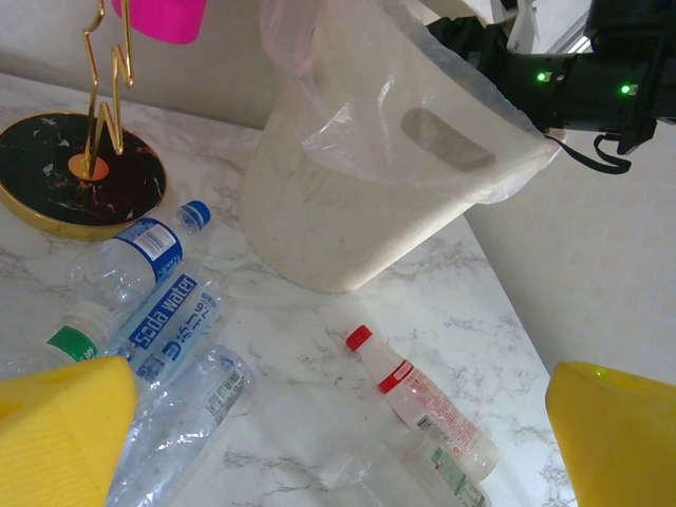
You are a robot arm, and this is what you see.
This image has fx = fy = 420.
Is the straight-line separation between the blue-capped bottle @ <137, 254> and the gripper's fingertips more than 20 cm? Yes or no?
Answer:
yes
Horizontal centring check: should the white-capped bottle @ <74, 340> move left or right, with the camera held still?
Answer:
right
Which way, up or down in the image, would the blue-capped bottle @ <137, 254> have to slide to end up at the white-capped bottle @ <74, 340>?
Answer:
down
